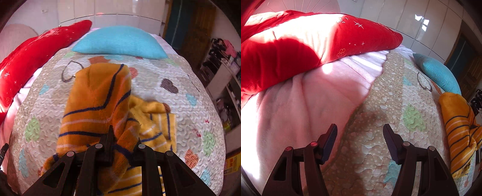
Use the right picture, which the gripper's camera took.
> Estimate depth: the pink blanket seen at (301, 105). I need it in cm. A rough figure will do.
Approximately 15 cm
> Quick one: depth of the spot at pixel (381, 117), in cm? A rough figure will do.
Approximately 18 cm
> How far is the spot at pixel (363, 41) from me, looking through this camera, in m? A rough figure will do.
Approximately 0.28 m
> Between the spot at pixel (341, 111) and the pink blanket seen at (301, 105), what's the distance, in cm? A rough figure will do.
Approximately 8 cm
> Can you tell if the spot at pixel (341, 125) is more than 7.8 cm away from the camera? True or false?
True
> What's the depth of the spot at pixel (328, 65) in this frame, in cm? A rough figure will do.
Approximately 26 cm
